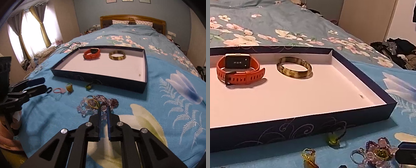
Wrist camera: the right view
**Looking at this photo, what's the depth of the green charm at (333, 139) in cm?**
21.3

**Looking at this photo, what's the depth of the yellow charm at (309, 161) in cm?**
16.6

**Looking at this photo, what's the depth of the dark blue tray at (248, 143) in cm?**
17.5

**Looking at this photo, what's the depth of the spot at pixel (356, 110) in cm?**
23.0

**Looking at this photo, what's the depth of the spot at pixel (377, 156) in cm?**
20.4

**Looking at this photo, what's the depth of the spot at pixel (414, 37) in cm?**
171.4

